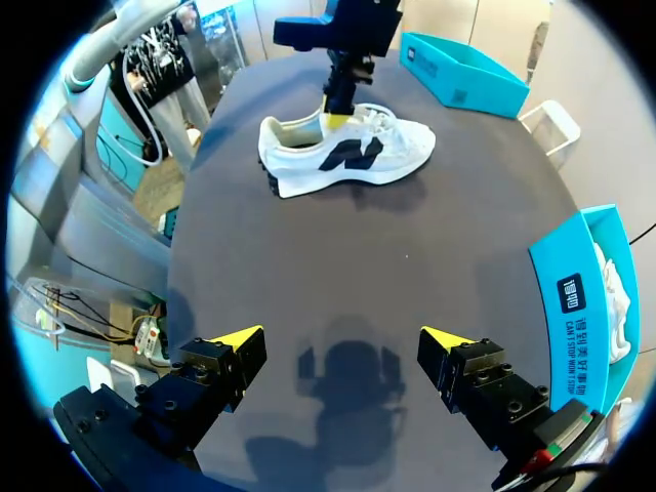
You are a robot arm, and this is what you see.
Looking through the camera, the surface at <392, 309> is about 265 millimetres away.
The distance from the camera to the surface at <446, 300> is 264 millimetres.
The camera's distance to the surface at <204, 104> is greater than its distance to the surface at <341, 377> by 820 millimetres.
